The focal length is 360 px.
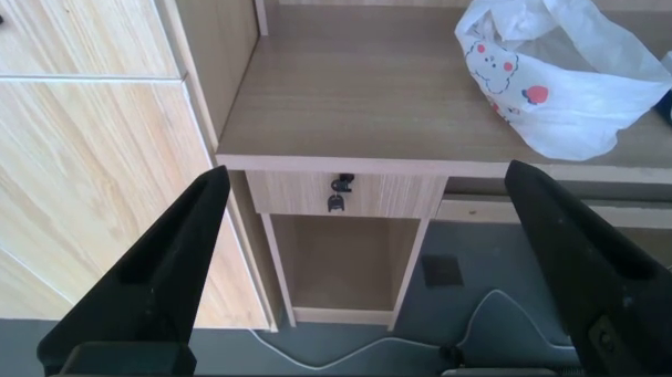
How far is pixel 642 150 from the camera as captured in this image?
1.636 ft

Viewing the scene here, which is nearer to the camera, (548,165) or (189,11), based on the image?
(189,11)

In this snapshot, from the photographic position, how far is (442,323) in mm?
1030

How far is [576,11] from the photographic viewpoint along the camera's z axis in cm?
58.8

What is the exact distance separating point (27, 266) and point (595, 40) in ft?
3.769

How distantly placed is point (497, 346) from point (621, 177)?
0.681 meters

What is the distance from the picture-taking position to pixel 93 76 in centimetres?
39.8

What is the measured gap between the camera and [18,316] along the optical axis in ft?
3.226

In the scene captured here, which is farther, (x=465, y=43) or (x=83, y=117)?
(x=465, y=43)

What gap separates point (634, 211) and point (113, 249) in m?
0.892

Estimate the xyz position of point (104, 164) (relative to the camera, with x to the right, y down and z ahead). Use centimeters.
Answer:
(-32.7, -3.4, 50.1)

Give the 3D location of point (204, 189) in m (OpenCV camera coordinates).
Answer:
(-0.041, 0.000, 0.111)

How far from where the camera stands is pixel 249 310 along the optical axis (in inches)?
33.86

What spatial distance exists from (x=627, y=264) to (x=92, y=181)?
24.47 inches

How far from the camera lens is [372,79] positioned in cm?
59.7

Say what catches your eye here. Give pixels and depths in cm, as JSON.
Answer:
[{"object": "key", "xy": [338, 196], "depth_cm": 52.8}, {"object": "bag", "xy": [554, 75], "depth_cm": 43.6}]

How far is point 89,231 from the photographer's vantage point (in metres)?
0.631

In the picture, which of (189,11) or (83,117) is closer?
(189,11)
